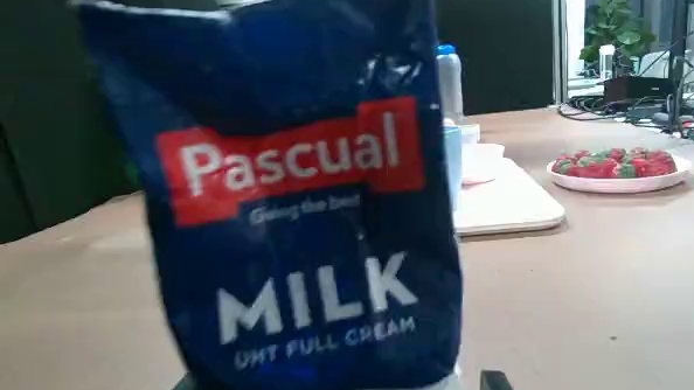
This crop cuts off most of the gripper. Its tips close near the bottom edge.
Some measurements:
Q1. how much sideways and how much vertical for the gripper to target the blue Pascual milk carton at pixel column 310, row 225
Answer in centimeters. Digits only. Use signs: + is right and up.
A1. (-0.5, +5.9)

